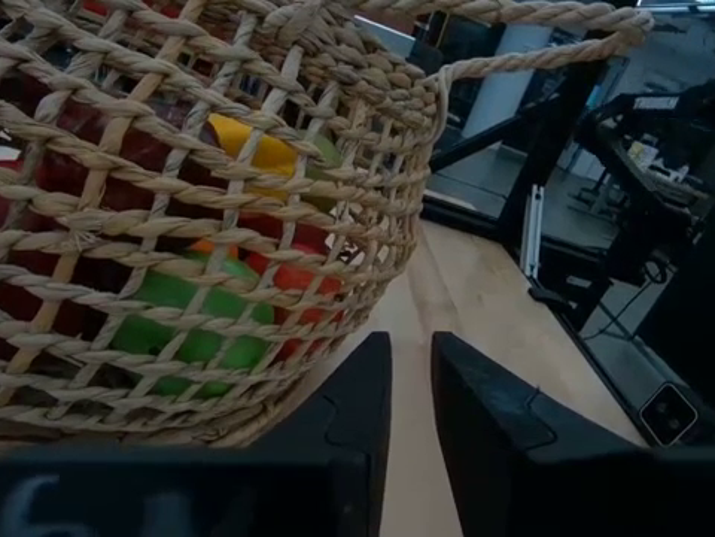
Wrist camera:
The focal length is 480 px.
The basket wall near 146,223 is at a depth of 18.5 centimeters.
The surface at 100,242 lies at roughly 18.5 centimeters from the camera.
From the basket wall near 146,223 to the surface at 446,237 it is 57.7 centimeters.
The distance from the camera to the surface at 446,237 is 72.0 centimeters.
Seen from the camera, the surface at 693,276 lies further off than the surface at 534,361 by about 140.2 centimeters.
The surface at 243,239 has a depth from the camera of 20.4 centimeters.
